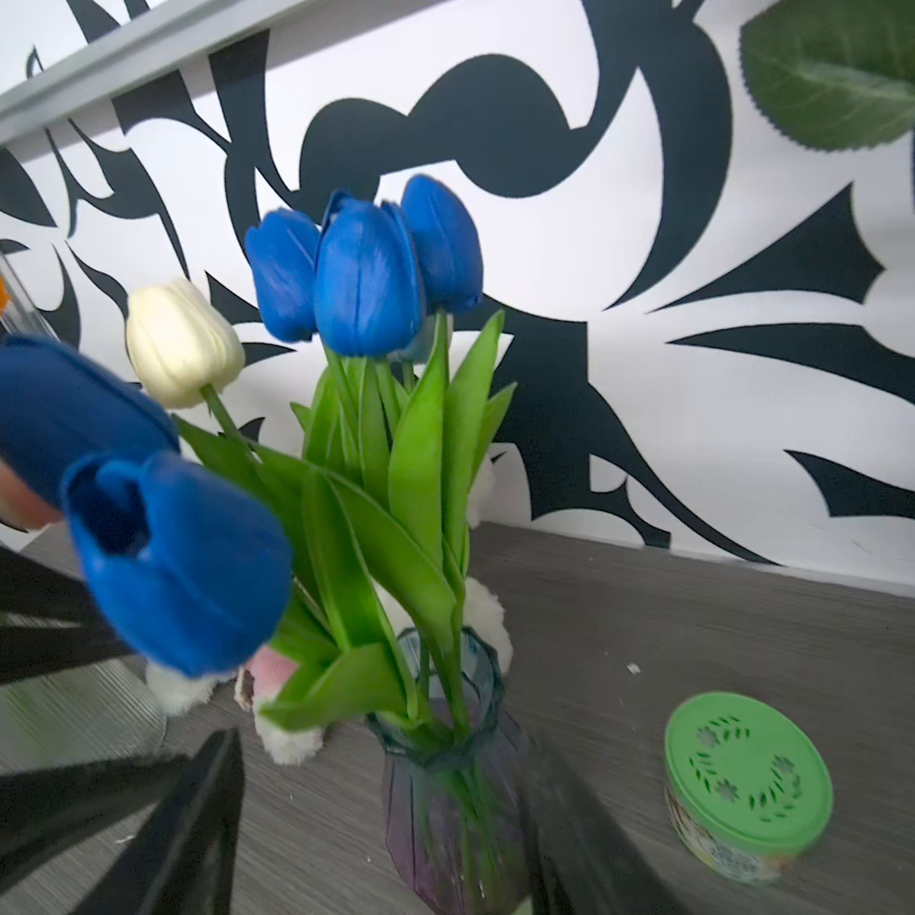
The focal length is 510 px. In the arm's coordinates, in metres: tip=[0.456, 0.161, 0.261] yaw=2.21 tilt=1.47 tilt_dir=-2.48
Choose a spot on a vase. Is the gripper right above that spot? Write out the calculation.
Vase: pixel (451, 814)
Spot straight below the gripper: below the image
Error right in the image ≈ -0.016 m
Error up in the image ≈ 0.061 m
Image right, in the arm's axes = (cos(yaw), sin(yaw)) = (cos(2.21), sin(2.21)) = (-0.597, 0.803)
Image up, in the arm's axes = (-sin(yaw), cos(yaw)) = (-0.803, -0.597)
Move = error right · image right + error up · image up = -0.016 · (-0.597, 0.803) + 0.061 · (-0.803, -0.597) = (-0.039, -0.049) m
Goal = tip + move = (0.456, 0.161) + (-0.039, -0.049) = (0.417, 0.112) m
Length of the move = √((-0.039)² + (-0.049)²) = 0.063 m
Lined up (within 0.02 m)? 0.063 ≥ 0.02, so no
